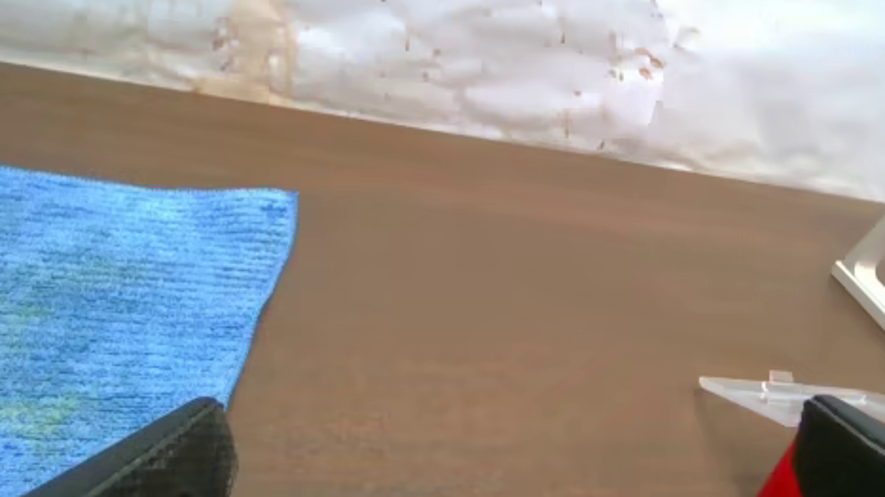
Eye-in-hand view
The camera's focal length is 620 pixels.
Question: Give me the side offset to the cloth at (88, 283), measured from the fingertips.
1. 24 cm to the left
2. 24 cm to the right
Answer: 1.

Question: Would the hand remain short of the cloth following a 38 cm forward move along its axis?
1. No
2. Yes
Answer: 1.

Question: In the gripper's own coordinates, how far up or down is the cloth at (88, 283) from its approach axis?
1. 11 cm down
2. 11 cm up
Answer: 1.

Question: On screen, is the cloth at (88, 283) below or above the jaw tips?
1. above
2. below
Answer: 1.

